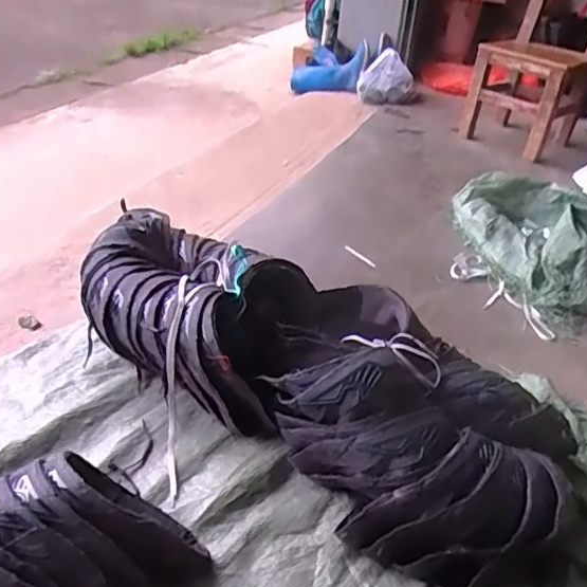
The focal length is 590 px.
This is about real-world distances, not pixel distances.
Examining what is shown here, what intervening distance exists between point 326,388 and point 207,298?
24.4cm

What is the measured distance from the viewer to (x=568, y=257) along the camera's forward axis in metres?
1.311

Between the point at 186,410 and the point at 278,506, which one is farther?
the point at 186,410

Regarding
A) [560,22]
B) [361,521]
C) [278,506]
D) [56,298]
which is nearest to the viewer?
[361,521]

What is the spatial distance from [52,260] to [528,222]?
1.229 meters

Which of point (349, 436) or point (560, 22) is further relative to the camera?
point (560, 22)

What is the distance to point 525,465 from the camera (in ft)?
2.534

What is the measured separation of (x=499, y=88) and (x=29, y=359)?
2.014 metres

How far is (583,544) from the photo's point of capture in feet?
2.708

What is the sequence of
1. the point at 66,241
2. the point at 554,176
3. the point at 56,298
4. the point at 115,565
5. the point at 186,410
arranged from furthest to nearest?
the point at 554,176 → the point at 66,241 → the point at 56,298 → the point at 186,410 → the point at 115,565

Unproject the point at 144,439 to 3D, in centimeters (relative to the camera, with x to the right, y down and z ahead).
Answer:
(-23.6, 23.0, 93.9)

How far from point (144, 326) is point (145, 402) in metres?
0.150

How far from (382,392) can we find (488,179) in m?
1.107

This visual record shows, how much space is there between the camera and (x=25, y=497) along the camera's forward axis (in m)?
0.689

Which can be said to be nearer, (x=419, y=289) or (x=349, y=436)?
(x=349, y=436)

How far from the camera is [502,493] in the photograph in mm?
731

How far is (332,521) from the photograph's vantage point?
0.841 m

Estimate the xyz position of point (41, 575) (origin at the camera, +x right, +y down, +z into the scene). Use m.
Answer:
(-0.273, 0.307, 0.646)

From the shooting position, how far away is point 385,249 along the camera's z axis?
151.6cm

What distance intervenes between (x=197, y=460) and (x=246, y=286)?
0.958ft

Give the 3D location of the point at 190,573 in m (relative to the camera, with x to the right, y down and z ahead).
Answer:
(-0.127, 0.348, 0.739)

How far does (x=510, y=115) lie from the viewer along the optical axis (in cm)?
236.5

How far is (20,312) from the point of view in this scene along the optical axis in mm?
1176
